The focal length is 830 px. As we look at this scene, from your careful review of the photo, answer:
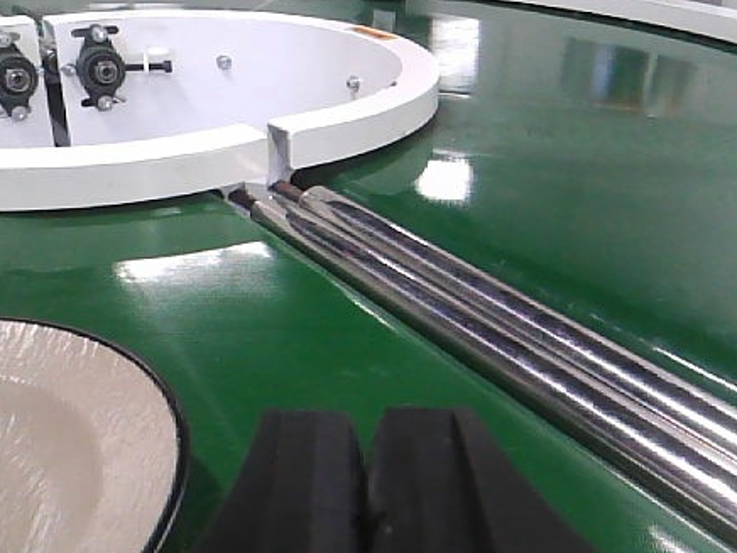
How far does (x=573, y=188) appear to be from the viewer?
0.656m

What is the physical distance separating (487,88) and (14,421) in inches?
27.63

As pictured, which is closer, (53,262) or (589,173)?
(53,262)

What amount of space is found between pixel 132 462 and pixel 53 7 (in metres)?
1.174

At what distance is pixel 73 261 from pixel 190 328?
115 mm

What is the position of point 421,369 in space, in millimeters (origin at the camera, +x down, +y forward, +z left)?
(47, 424, -27)

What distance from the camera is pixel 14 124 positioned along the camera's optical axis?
1000 millimetres

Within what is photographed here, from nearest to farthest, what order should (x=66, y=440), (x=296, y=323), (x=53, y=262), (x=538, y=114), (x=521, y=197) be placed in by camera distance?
(x=66, y=440)
(x=296, y=323)
(x=53, y=262)
(x=521, y=197)
(x=538, y=114)

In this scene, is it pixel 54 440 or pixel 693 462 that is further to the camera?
pixel 693 462

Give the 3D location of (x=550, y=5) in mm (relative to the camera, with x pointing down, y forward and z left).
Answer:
(-444, 1366, -297)

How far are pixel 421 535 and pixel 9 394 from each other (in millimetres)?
285

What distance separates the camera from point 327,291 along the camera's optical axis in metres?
0.494

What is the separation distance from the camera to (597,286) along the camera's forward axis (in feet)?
1.685

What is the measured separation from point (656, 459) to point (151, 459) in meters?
0.218

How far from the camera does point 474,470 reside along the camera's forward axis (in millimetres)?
99

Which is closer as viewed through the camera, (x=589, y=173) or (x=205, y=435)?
(x=205, y=435)

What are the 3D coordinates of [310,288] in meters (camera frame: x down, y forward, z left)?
(0.007, 0.497, 0.035)

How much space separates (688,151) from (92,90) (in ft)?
2.320

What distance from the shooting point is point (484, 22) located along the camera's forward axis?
4.105 feet

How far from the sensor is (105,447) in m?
0.308

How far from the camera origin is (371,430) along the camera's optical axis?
38.3cm

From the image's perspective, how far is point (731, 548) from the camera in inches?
12.96

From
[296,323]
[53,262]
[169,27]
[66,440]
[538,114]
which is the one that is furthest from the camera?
[169,27]
